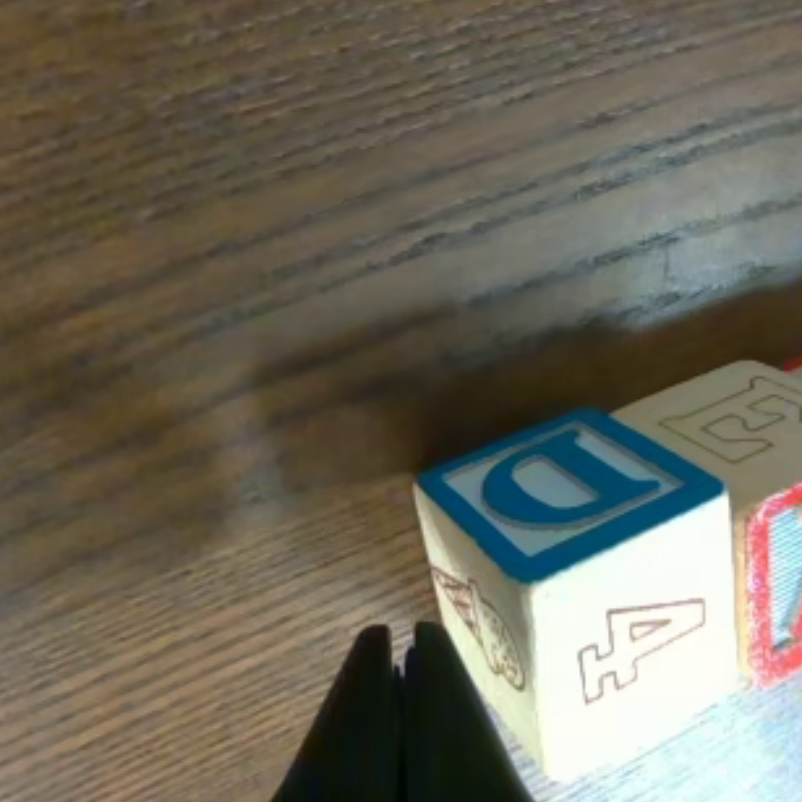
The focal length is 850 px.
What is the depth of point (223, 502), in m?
0.11
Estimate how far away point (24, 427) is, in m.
0.09
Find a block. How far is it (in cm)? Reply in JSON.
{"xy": [573, 521], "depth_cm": 10.0}
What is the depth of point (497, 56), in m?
0.10
